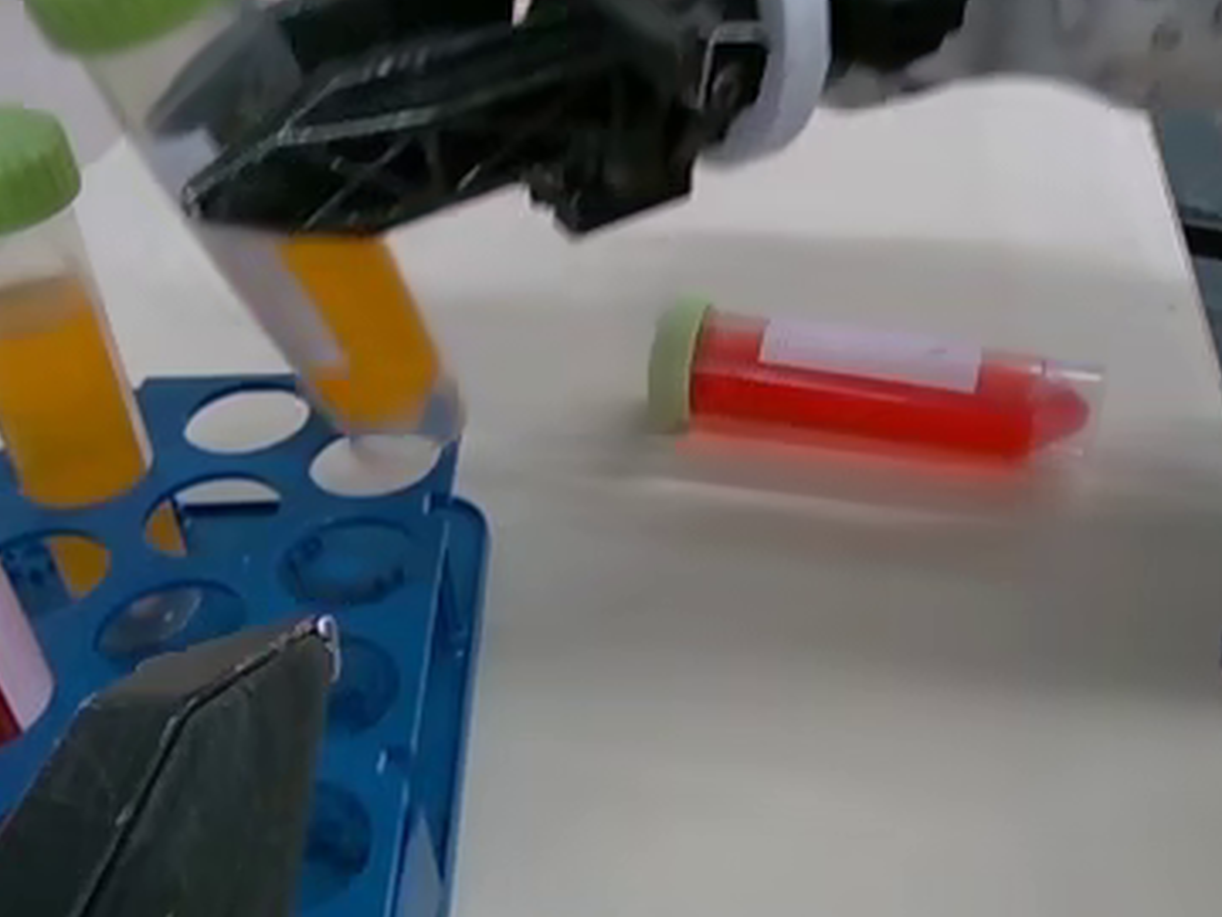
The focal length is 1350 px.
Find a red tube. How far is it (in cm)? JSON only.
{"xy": [914, 392], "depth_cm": 33.7}
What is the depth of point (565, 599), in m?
0.32
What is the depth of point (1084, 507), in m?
0.34
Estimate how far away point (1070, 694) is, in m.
0.29
